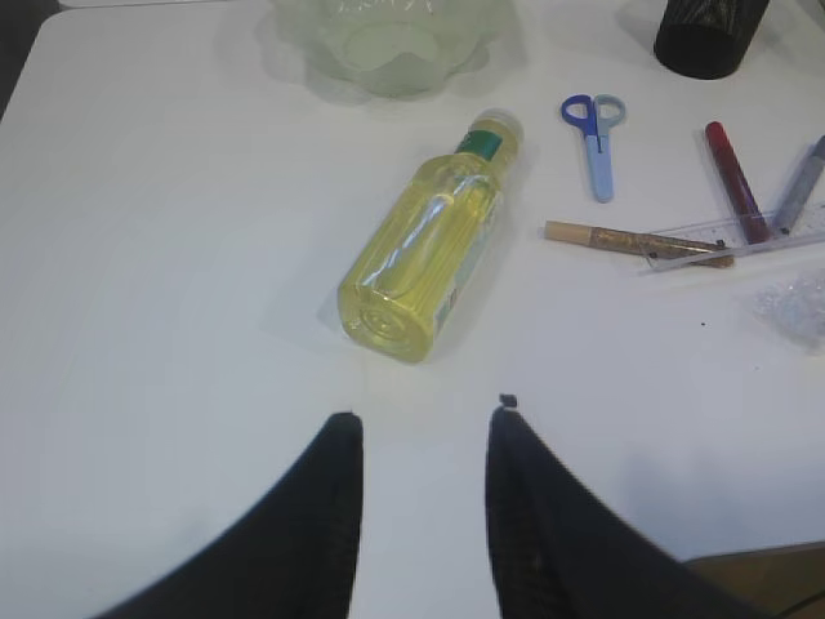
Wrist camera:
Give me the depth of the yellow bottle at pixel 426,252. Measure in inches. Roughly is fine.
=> It's 15 inches away.
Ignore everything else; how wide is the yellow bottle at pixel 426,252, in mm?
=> About 64 millimetres, judging by the image.
